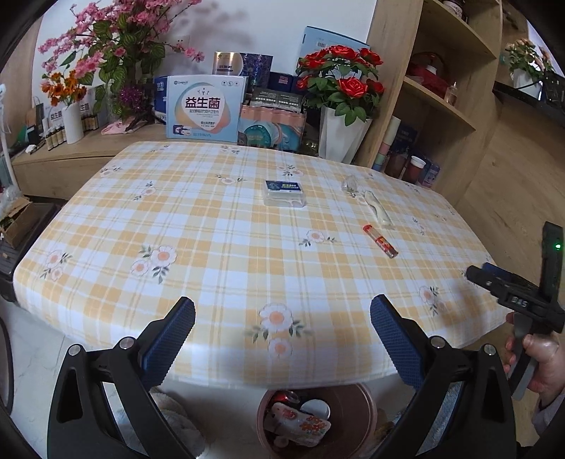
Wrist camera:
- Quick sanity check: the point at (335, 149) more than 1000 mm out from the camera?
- No
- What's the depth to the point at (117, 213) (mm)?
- In camera coordinates, the point at (117, 213) has a depth of 305 mm.
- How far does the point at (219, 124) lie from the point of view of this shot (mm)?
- The point at (219, 124) appears at a camera distance of 642 mm.
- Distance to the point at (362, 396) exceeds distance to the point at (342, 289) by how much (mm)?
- From the viewpoint, the point at (362, 396) is farther than the point at (342, 289) by approximately 80 mm.
